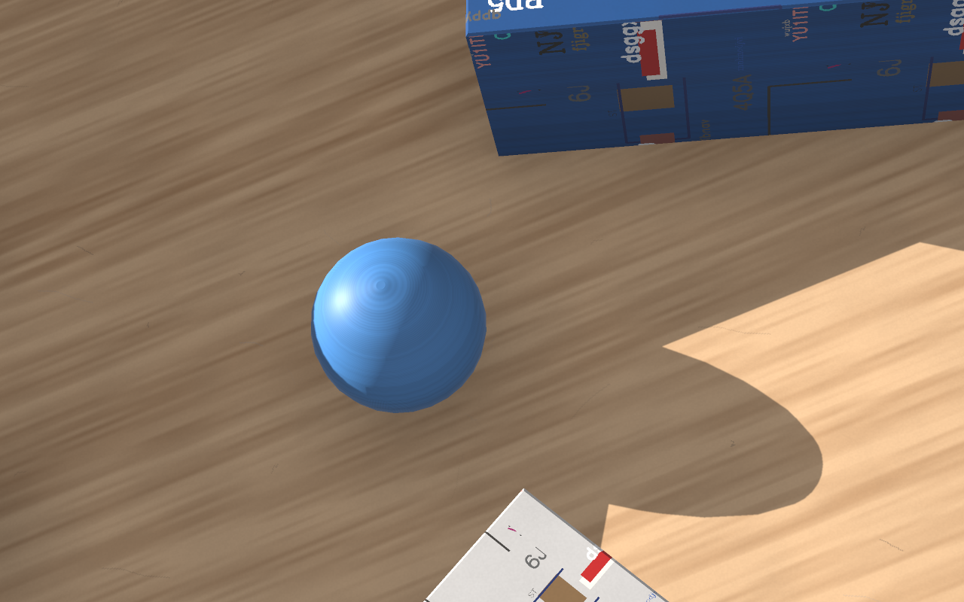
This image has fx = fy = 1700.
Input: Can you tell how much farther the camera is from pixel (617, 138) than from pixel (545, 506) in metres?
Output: ~0.129 m
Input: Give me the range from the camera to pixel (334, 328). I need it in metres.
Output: ~0.529 m
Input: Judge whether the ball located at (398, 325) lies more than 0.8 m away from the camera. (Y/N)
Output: N
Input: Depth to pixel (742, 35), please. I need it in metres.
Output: ~0.540 m
